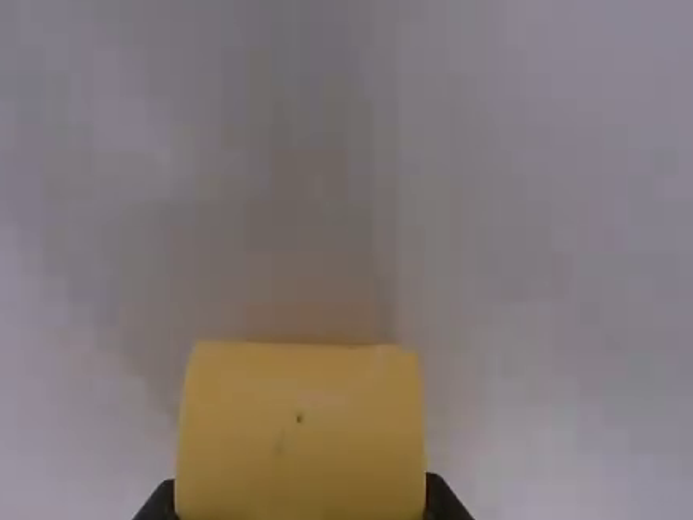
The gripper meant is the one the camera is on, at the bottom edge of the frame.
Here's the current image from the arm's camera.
From the wrist cam's point of view, where is the yellow block located at x=301, y=444 relative to the gripper's aim, horizontally and vertically? In inches, please.
0.0 left / 0.8 up
